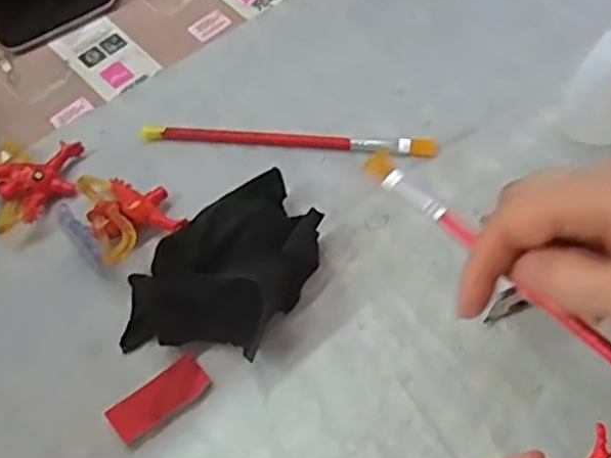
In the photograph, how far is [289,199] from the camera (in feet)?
1.14

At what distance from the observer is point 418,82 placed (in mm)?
384

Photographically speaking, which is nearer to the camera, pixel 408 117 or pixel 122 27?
pixel 408 117

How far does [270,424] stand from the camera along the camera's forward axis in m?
0.29

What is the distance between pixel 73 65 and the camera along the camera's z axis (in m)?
0.41

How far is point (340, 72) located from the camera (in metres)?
0.39

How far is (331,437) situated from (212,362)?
6.3 cm

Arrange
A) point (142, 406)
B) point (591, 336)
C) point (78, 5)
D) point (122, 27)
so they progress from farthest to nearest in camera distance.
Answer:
point (78, 5), point (122, 27), point (142, 406), point (591, 336)

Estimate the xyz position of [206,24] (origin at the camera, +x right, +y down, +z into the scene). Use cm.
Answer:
(-5.9, -12.2, 41.8)

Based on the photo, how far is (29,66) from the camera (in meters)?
0.41

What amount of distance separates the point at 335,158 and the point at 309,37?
3.54 inches

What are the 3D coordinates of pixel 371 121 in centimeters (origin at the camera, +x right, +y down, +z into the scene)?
(3.6, -5.9, 37.4)

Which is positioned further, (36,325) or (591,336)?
(36,325)

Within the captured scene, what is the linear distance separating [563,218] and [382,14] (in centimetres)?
22.4

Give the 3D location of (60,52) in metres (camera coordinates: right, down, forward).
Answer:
(-0.143, -0.103, 0.416)

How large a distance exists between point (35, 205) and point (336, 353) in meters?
0.17

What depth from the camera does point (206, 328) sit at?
30.4cm

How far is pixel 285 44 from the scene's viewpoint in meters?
0.40

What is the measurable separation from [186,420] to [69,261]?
0.343 feet

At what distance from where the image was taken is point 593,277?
8.70 inches

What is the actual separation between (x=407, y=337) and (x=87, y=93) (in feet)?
0.75

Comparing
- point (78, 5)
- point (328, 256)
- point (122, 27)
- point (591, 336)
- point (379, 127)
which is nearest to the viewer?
point (591, 336)
